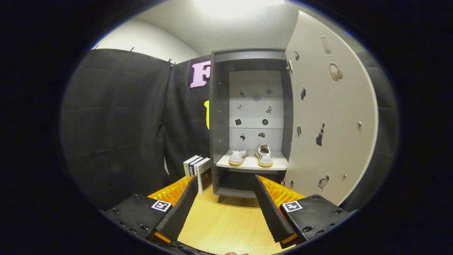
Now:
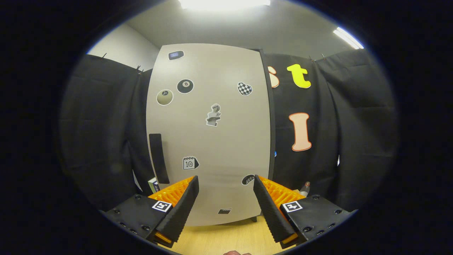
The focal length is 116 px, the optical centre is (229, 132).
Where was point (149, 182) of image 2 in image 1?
[184, 163]
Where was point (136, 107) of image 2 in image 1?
[171, 95]
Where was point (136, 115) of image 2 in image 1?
[172, 103]
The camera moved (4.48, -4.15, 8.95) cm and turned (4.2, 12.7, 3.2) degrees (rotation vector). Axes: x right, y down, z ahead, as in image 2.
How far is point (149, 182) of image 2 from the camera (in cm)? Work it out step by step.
In image 1: (184, 163)
Lens distortion: too large to triangulate
Depth ≈ 45.7 cm
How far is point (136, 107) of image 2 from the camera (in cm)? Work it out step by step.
In image 1: (171, 95)
Lens distortion: too large to triangulate
Depth ≈ 71.3 cm
